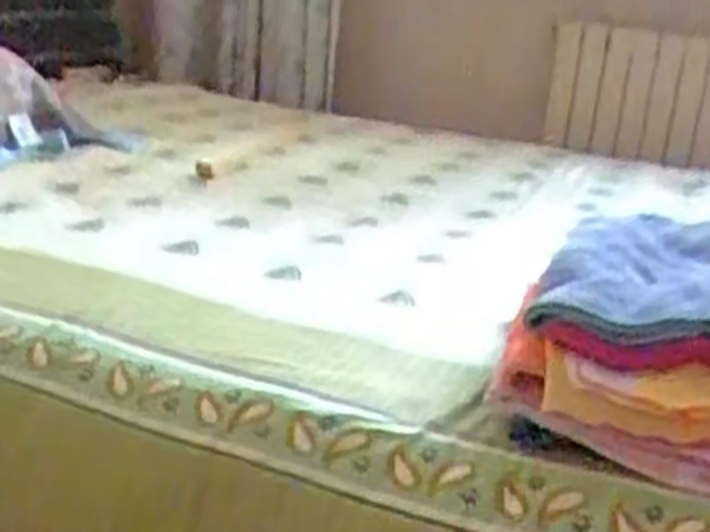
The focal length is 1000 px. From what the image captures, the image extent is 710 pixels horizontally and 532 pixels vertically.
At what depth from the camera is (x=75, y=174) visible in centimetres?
167.3

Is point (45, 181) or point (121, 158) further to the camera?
point (121, 158)

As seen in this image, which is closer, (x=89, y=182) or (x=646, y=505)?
(x=646, y=505)

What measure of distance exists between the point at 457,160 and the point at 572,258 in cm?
98.2

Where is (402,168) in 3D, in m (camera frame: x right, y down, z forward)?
(0.082, -0.168, 1.727)

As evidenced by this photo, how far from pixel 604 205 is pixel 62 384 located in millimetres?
1028

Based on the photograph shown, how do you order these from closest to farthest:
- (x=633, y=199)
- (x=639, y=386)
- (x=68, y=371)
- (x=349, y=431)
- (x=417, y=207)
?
(x=639, y=386)
(x=349, y=431)
(x=68, y=371)
(x=417, y=207)
(x=633, y=199)

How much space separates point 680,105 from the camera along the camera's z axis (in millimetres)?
2149

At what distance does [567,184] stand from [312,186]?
1.414ft

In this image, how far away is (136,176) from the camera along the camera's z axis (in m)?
1.706

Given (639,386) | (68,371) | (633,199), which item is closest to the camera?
(639,386)

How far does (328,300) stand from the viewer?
122.3cm

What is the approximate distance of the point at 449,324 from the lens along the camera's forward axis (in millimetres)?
1460

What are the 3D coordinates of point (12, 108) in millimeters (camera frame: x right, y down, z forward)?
(-626, -287, 1855)

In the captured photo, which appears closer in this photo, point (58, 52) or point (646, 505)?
point (646, 505)

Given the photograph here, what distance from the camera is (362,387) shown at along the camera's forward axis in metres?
0.948

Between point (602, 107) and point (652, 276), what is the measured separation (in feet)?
3.897

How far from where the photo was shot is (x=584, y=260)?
941 mm

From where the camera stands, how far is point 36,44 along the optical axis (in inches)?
68.55

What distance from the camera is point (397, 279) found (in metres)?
1.269

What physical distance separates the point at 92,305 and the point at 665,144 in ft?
4.689

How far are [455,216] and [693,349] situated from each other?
678 millimetres

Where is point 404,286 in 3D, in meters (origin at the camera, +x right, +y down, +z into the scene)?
(0.063, 0.026, 1.282)
